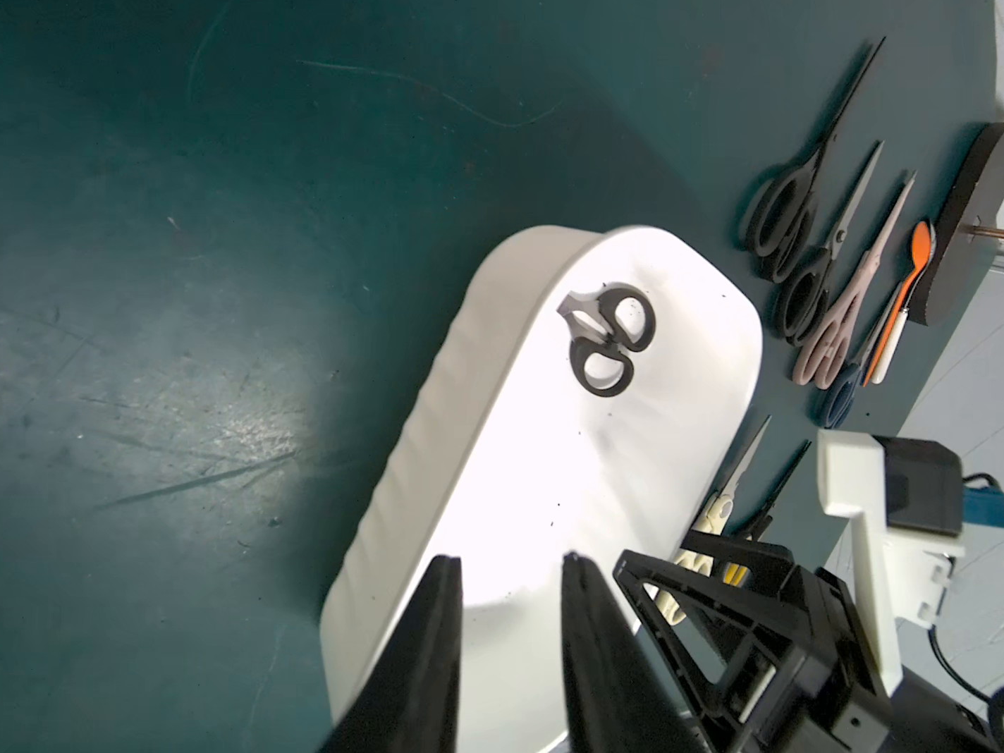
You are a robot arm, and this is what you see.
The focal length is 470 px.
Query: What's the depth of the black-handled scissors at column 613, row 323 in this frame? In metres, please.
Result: 0.236 m
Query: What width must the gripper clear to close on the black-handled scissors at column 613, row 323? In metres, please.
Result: 0.046 m
